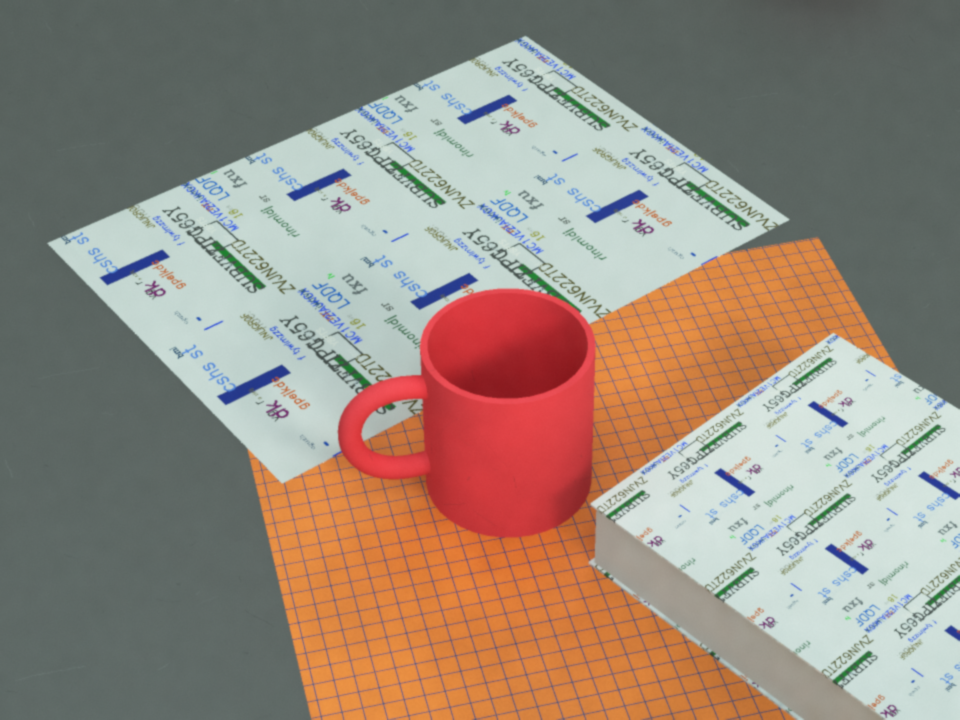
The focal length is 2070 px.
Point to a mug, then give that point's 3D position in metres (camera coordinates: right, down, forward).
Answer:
(488, 439), at (0.003, 0.032, 0.826)

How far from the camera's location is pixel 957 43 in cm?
113.4

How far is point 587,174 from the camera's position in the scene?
104.9 centimetres

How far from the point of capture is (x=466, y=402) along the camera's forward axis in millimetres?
817

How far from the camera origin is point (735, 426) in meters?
0.86

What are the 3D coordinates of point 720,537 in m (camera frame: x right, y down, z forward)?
(0.094, 0.070, 0.812)

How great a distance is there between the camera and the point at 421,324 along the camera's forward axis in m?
0.96

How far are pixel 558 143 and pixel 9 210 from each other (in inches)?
11.02

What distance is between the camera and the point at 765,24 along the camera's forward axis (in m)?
1.15

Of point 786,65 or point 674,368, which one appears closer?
point 674,368

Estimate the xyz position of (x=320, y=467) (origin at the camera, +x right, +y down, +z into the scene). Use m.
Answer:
(-0.069, 0.046, 0.895)

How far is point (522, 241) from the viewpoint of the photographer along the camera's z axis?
3.311 feet

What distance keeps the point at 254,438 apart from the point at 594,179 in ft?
0.80

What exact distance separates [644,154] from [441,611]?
0.32 meters

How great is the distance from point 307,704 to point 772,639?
0.18 meters

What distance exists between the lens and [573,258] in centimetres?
99.9

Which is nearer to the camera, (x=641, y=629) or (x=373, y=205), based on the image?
(x=641, y=629)

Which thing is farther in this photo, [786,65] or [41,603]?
[786,65]
